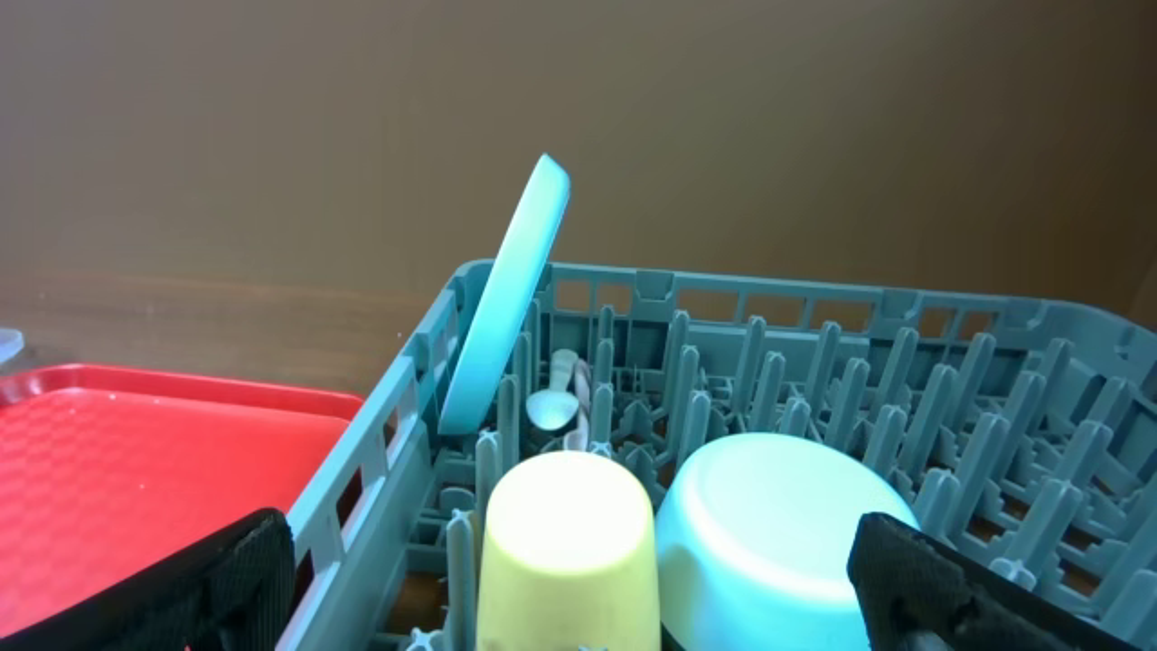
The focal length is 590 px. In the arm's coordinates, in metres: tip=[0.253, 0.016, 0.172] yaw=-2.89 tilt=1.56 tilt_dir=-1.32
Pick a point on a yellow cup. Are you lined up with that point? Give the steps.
Yellow cup: at (563, 541)
Where the gripper would land if it went straight down: below the image
Error right in the image: about 0.000 m
Error up in the image: about 0.071 m
Image right, in the arm's axes = (cos(yaw), sin(yaw)) = (cos(-2.89), sin(-2.89)) = (-0.969, -0.249)
Image up, in the arm's axes = (-sin(yaw), cos(yaw)) = (0.249, -0.969)
Move = error right * image right + error up * image up = 0.000 * (-0.969, -0.249) + 0.071 * (0.249, -0.969) = (0.018, -0.069) m
Goal = tip + move = (0.253, 0.016) + (0.018, -0.069) = (0.271, -0.053) m
Length of the move = sqrt(0.018^2 + (-0.069)^2) = 0.071 m
Lined up (within 0.02 m)? 0.071 >= 0.02, so no
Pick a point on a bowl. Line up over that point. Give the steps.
Bowl: at (778, 532)
Where the gripper would land if it went straight down: below the image
Error right in the image: about 0.083 m
Error up in the image: about 0.099 m
Image right, in the arm's axes = (cos(yaw), sin(yaw)) = (cos(-2.89), sin(-2.89)) = (-0.969, -0.249)
Image up, in the arm's axes = (-sin(yaw), cos(yaw)) = (0.249, -0.969)
Move = error right * image right + error up * image up = 0.083 * (-0.969, -0.249) + 0.099 * (0.249, -0.969) = (-0.056, -0.117) m
Goal = tip + move = (0.253, 0.016) + (-0.056, -0.117) = (0.197, -0.101) m
Length of the move = sqrt((-0.056)^2 + (-0.117)^2) = 0.130 m
Already lined up (within 0.02 m)? 0.130 >= 0.02, so no
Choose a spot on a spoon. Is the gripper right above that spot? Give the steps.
Spoon: at (550, 402)
Where the gripper would land if it went straight down: below the image
Error right in the image: about -0.010 m
Error up in the image: about 0.241 m
Image right, in the arm's axes = (cos(yaw), sin(yaw)) = (cos(-2.89), sin(-2.89)) = (-0.969, -0.249)
Image up, in the arm's axes = (-sin(yaw), cos(yaw)) = (0.249, -0.969)
Move = error right * image right + error up * image up = -0.010 * (-0.969, -0.249) + 0.241 * (0.249, -0.969) = (0.070, -0.231) m
Goal = tip + move = (0.253, 0.016) + (0.070, -0.231) = (0.323, -0.215) m
Length of the move = sqrt(0.070^2 + (-0.231)^2) = 0.241 m
Lined up (within 0.02 m)? 0.241 >= 0.02, so no
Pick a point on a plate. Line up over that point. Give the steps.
Plate: at (503, 297)
Where the gripper would land if it went straight down: below the image
Error right in the image: about -0.035 m
Error up in the image: about 0.199 m
Image right, in the arm's axes = (cos(yaw), sin(yaw)) = (cos(-2.89), sin(-2.89)) = (-0.969, -0.249)
Image up, in the arm's axes = (-sin(yaw), cos(yaw)) = (0.249, -0.969)
Move = error right * image right + error up * image up = -0.035 * (-0.969, -0.249) + 0.199 * (0.249, -0.969) = (0.083, -0.184) m
Goal = tip + move = (0.253, 0.016) + (0.083, -0.184) = (0.336, -0.168) m
Length of the move = sqrt(0.083^2 + (-0.184)^2) = 0.202 m
Already lined up (within 0.02 m)? 0.202 >= 0.02, so no
